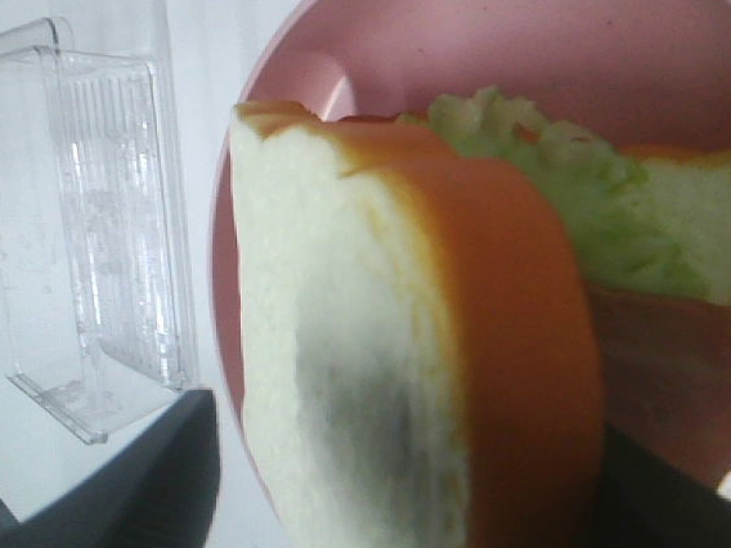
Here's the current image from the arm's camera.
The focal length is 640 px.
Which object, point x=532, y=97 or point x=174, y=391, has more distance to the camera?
point x=174, y=391
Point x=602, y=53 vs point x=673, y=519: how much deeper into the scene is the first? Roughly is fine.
0.07 m
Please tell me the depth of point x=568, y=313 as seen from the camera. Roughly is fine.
0.08 m
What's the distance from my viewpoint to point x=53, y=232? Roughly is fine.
0.43 m
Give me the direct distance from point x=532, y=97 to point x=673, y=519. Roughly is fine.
0.11 m
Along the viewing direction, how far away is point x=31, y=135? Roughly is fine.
0.42 m
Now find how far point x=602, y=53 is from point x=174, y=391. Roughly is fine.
0.28 m
